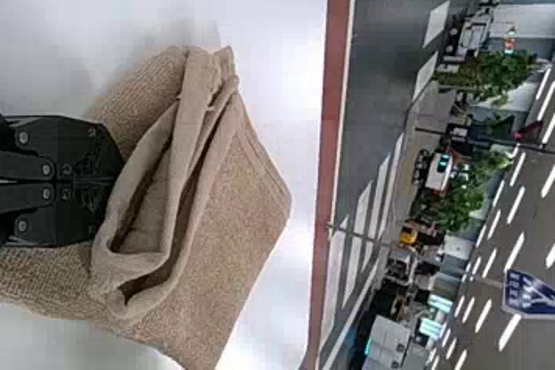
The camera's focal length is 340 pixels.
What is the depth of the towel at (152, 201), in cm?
24.0
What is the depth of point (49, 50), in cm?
18.1
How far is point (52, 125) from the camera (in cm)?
15.3
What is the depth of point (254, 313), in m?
0.488
